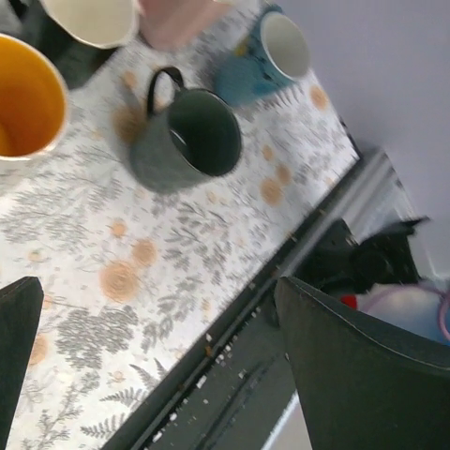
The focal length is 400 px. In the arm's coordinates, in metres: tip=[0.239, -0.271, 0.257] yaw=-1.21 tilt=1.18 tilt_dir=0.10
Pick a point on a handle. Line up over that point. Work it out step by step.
Handle: pixel (169, 70)
Spot straight below the gripper: (13, 305)
Gap right in the image ≈ 0.108 m
Gap up in the image ≈ 0.225 m
Image right, in the arm's axes = (cos(yaw), sin(yaw)) = (cos(-1.21), sin(-1.21)) = (0.353, -0.936)
Image up, in the arm's axes = (-sin(yaw), cos(yaw)) = (0.936, 0.353)
Move = gap right × image right + gap up × image up = 0.108 × (0.353, -0.936) + 0.225 × (0.936, 0.353) = (0.249, -0.022) m
Goal = tip + move = (0.239, -0.271) + (0.249, -0.022) = (0.488, -0.293) m
Length of the move = √(0.249² + (-0.022)²) = 0.250 m
Lined up to begin with (within 0.02 m)? 0.250 ≥ 0.02, so no
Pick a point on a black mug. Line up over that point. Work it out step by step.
Black mug: pixel (78, 35)
Spot straight below the gripper: (13, 305)
Gap right in the image ≈ 0.005 m
Gap up in the image ≈ 0.198 m
Image right, in the arm's axes = (cos(yaw), sin(yaw)) = (cos(-1.21), sin(-1.21)) = (0.353, -0.936)
Image up, in the arm's axes = (-sin(yaw), cos(yaw)) = (0.936, 0.353)
Move = gap right × image right + gap up × image up = 0.005 × (0.353, -0.936) + 0.198 × (0.936, 0.353) = (0.187, 0.065) m
Goal = tip + move = (0.239, -0.271) + (0.187, 0.065) = (0.426, -0.206) m
Length of the move = √(0.187² + 0.065²) = 0.198 m
Lined up to begin with (within 0.02 m)? 0.198 ≥ 0.02, so no
